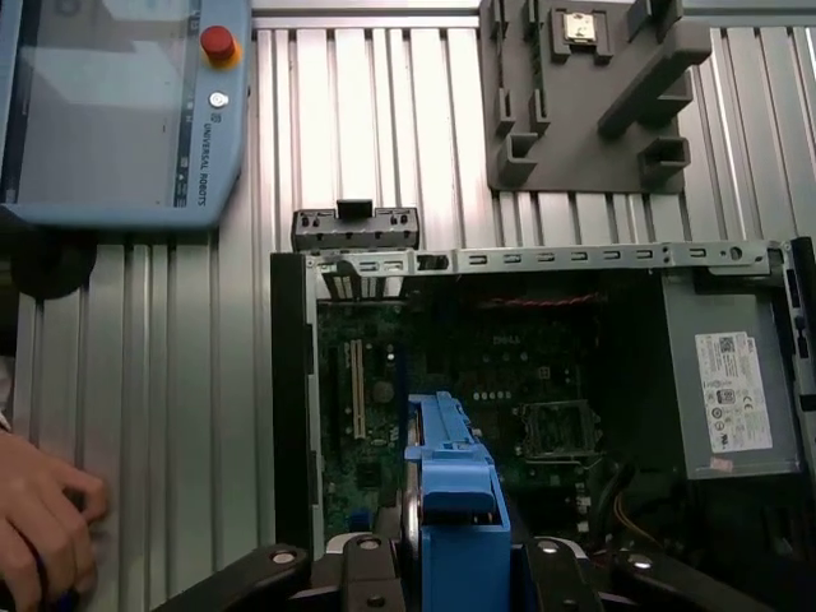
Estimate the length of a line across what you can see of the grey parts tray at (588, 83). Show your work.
Actual span ≈ 20.3 cm
Edges: (483, 96), (691, 96)
Apparent span = 691 - 483 = 208 px
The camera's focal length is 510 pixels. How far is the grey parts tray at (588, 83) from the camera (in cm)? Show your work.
Depth = focal length × actual span / apparent span = 510 × 20.3 / 208 = 49.8 cm
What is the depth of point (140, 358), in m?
0.46
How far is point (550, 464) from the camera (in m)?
0.46
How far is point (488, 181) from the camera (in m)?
0.51
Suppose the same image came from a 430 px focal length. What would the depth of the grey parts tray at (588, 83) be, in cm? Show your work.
Depth = focal length × actual span / apparent span = 430 × 20.3 / 208 = 42.0 cm
